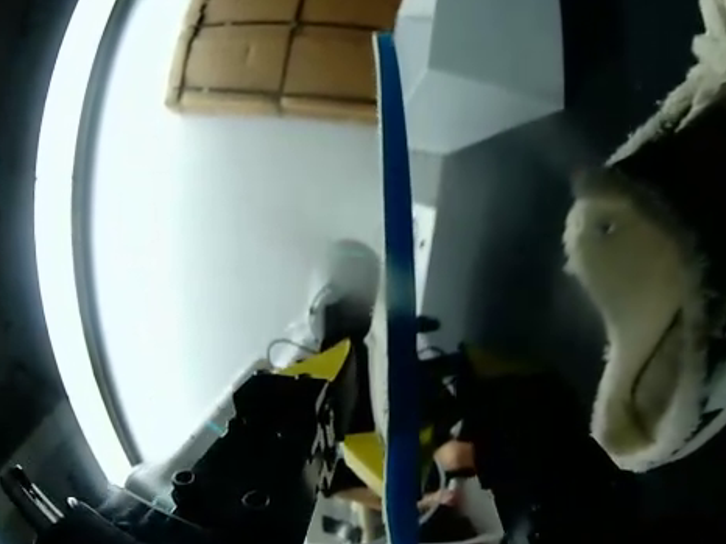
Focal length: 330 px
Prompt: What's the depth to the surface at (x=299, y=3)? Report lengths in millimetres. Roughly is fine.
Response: ~1092 mm.

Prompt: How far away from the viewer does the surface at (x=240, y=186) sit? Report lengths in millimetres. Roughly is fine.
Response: ~1413 mm.

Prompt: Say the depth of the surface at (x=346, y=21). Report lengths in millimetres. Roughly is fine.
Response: ~1119 mm.

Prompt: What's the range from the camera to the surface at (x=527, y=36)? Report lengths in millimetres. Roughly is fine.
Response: ~225 mm.

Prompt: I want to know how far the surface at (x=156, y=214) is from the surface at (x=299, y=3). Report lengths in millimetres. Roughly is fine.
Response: ~1210 mm.

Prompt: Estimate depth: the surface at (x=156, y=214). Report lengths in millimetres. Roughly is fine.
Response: ~1427 mm.

